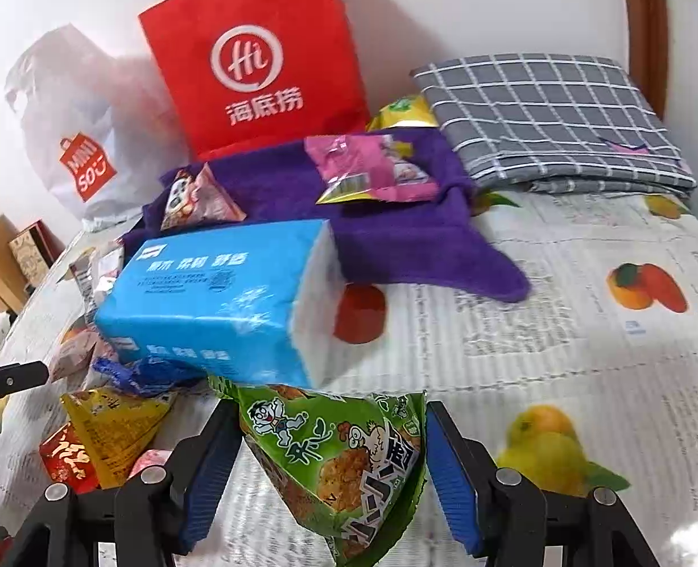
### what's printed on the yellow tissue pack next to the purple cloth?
the tissue pack is actually blue, and it has white writing on it.

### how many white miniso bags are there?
there's one white miniso bag.

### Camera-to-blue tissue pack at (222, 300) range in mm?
~172 mm

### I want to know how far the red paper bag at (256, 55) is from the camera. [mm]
~325 mm

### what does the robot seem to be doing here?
picking up a snack packet

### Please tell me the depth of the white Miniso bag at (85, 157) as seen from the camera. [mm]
~370 mm

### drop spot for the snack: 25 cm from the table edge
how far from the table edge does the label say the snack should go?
the label says 25 cm from the table edge.

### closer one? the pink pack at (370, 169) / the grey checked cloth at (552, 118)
The pink pack

